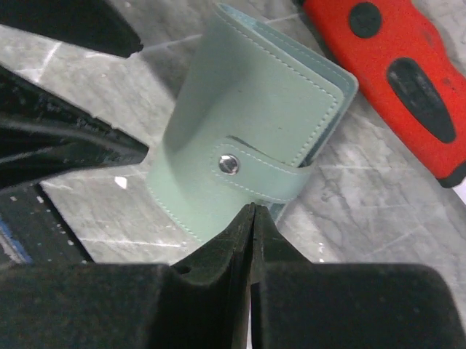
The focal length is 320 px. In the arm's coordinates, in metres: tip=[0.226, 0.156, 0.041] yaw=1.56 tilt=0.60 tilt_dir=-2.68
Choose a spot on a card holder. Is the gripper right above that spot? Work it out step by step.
Card holder: at (266, 96)
Where the gripper would land: (274, 186)
Offset right in the picture ≈ 0.005 m, after correcting for the viewing angle (in raw pixels, the point is left of the landing spot)
Offset up in the picture ≈ 0.053 m
Picture right, in the arm's axes = (cos(yaw), sin(yaw)) = (cos(1.56), sin(1.56)) = (0.011, 1.000)
Picture up, in the arm's axes = (-sin(yaw), cos(yaw)) = (-1.000, 0.011)
Move = offset right × picture right + offset up × picture up = 0.005 × (0.011, 1.000) + 0.053 × (-1.000, 0.011) = (-0.053, 0.006) m
Target = tip + move = (0.226, 0.156) + (-0.053, 0.006) = (0.173, 0.162) m
Distance to move = √((-0.053)² + 0.006²) = 0.053 m
Lined up (within 0.02 m)? 0.053 ≥ 0.02, so no
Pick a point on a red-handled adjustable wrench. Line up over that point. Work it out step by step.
Red-handled adjustable wrench: at (381, 38)
Where the gripper would land: (274, 186)
Offset right in the picture ≈ 0.049 m
Offset up in the picture ≈ 0.076 m
Picture right, in the arm's axes = (cos(yaw), sin(yaw)) = (cos(1.56), sin(1.56)) = (0.011, 1.000)
Picture up, in the arm's axes = (-sin(yaw), cos(yaw)) = (-1.000, 0.011)
Move = offset right × picture right + offset up × picture up = 0.049 × (0.011, 1.000) + 0.076 × (-1.000, 0.011) = (-0.075, 0.050) m
Target = tip + move = (0.226, 0.156) + (-0.075, 0.050) = (0.151, 0.206) m
Distance to move = √((-0.075)² + 0.050²) = 0.090 m
Lined up before moving (within 0.02 m)? 0.090 ≥ 0.02, so no
